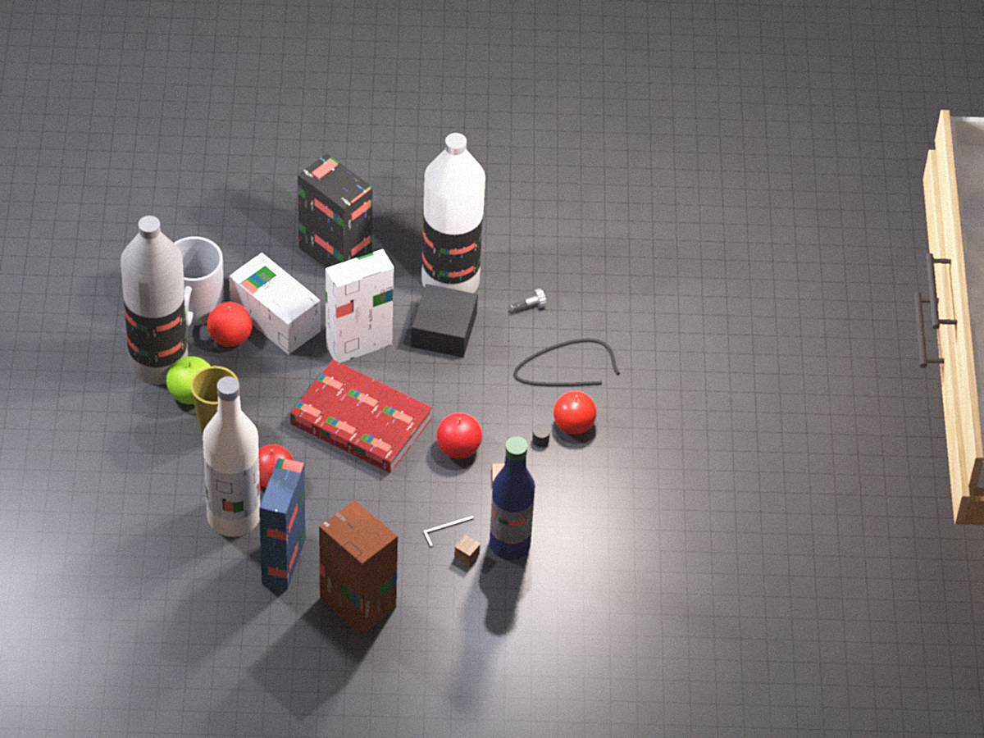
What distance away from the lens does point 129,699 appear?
182.71 inches

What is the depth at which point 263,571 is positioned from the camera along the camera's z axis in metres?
4.743

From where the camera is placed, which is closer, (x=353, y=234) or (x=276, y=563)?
(x=276, y=563)

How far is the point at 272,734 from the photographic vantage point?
15.138 feet

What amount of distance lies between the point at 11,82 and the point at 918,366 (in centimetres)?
150.4

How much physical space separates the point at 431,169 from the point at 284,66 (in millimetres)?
559

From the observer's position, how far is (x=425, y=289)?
16.585ft

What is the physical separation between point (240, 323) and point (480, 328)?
0.363 metres

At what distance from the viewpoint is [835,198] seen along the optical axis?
17.265ft

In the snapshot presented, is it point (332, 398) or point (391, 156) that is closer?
point (332, 398)

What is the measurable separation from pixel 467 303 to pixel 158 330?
474mm

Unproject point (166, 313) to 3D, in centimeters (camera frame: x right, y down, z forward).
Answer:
(-47.0, -8.0, 486.5)

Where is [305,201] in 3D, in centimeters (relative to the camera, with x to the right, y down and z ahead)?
(-28.0, -25.2, 505.9)

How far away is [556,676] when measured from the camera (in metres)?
4.689

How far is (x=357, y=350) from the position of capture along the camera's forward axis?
501.9 cm

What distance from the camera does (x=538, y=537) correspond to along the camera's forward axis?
4.837m
